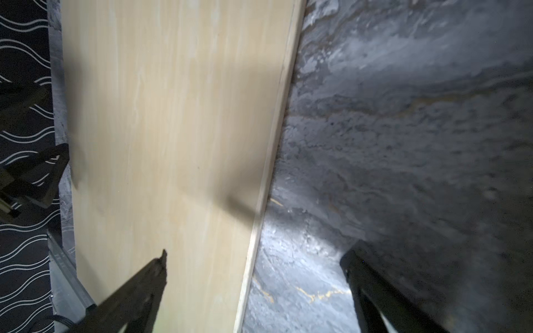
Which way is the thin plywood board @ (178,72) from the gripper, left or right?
left
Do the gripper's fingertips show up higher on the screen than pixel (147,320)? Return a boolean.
true
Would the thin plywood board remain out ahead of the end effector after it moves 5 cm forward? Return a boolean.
true
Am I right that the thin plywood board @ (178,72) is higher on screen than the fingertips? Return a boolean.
true
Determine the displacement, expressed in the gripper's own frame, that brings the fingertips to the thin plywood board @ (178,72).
5.9 cm to the left, 8.2 cm up and 8.6 cm forward
